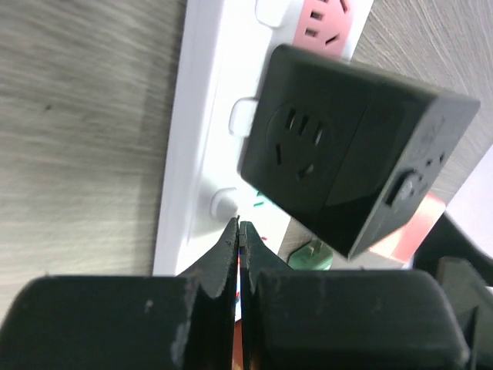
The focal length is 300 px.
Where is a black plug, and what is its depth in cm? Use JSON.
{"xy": [347, 146], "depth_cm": 9.5}
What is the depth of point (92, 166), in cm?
12.5
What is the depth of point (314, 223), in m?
0.109
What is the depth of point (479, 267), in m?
0.269
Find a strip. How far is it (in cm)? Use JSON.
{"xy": [192, 154], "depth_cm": 12.1}
